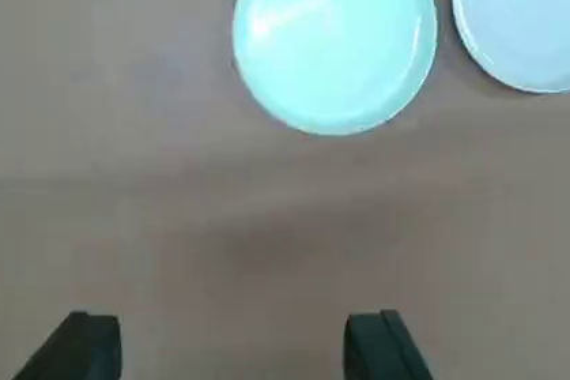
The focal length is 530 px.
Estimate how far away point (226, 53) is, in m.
0.493
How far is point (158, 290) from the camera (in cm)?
52.3
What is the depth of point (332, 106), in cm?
50.3
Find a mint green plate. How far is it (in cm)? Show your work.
Position in the image: (336, 18)
Opposite edges: (233, 30), (436, 30)
Size in pixels = 436 − 233 = 203 px
Physical size ≈ 18.9 cm
Depth = focal length × physical size ÷ size in pixels = 530 × 18.9 ÷ 203 = 49.3 cm
